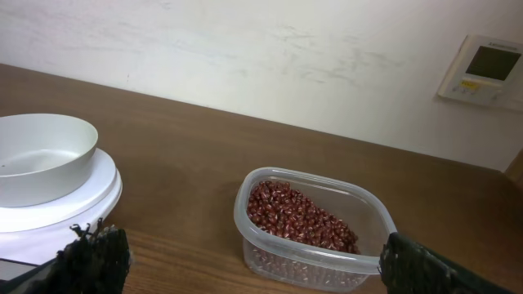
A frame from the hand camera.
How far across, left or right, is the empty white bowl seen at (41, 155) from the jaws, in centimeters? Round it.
26 cm left

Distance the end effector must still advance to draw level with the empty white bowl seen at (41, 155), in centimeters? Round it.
20 cm

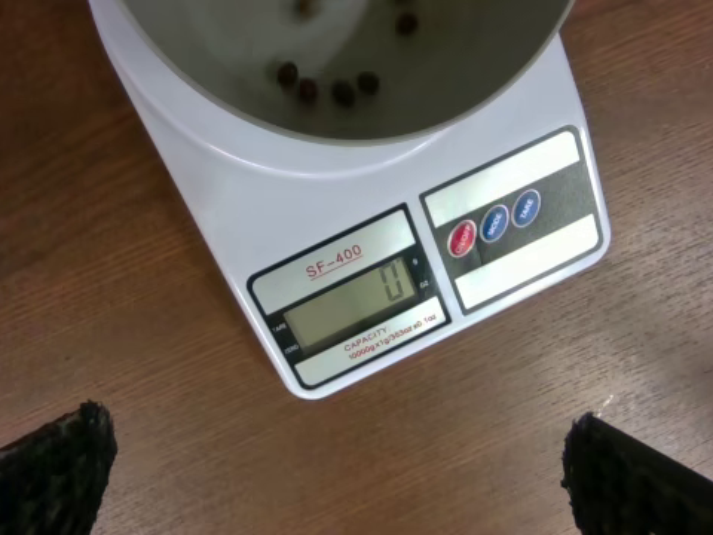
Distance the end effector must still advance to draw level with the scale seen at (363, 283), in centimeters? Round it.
10 cm

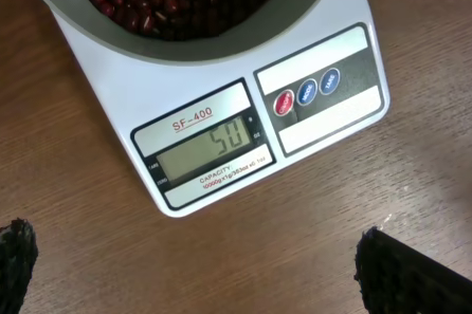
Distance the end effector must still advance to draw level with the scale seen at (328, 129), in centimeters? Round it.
11 cm

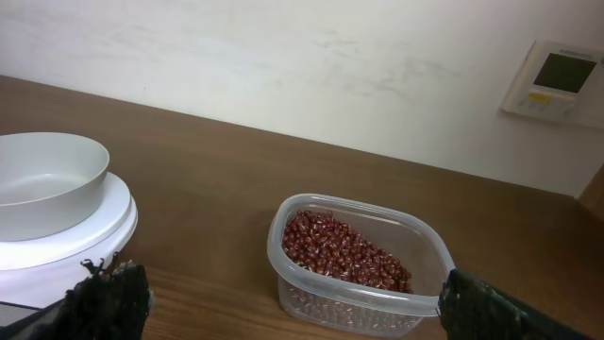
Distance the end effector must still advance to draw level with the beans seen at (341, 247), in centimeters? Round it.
15 cm

